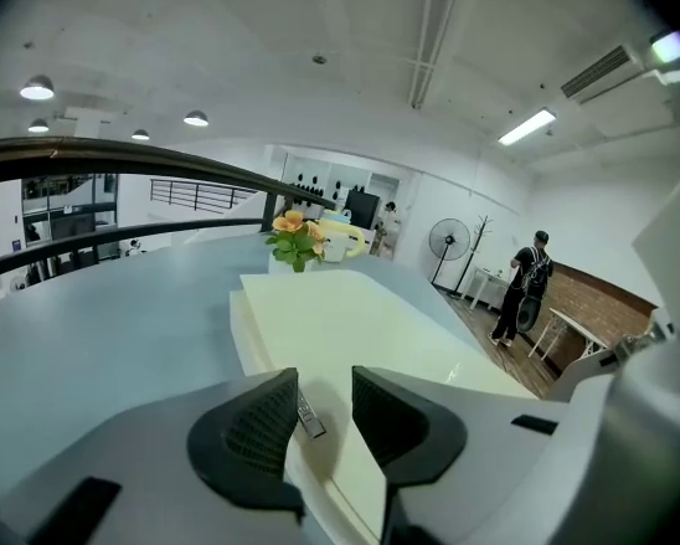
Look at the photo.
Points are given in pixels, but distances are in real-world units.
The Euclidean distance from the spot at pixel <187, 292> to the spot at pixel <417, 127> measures 4377 millimetres.
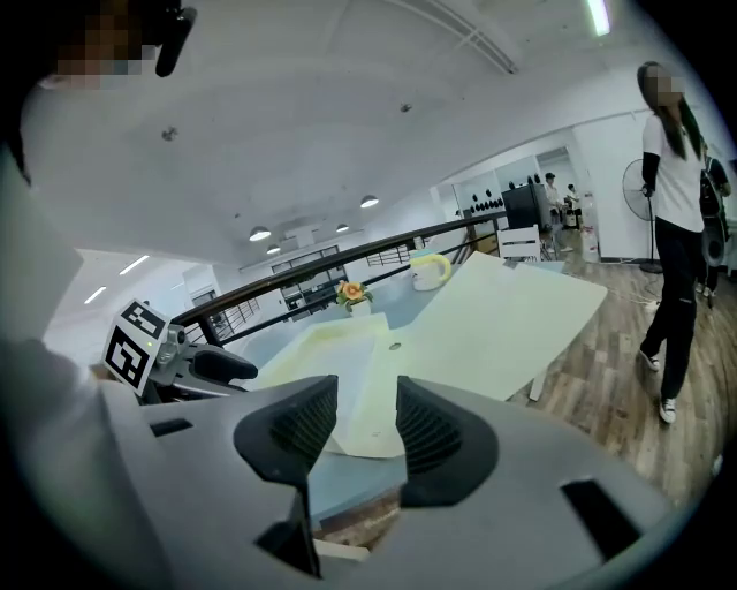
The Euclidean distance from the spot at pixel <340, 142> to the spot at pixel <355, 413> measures 4182 millimetres.
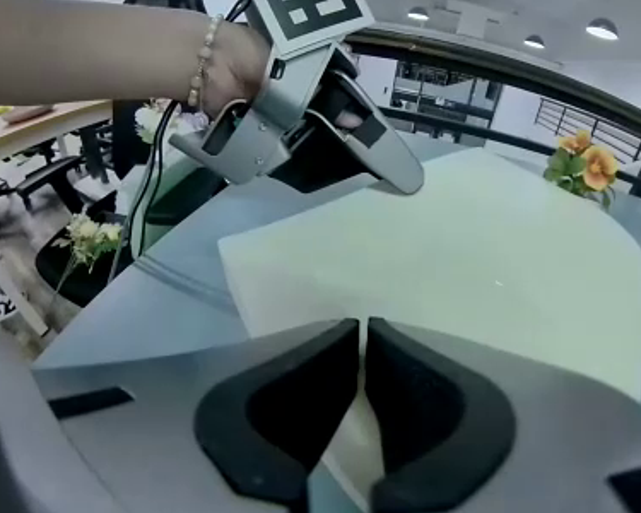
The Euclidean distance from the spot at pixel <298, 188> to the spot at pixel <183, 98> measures 116 millimetres.
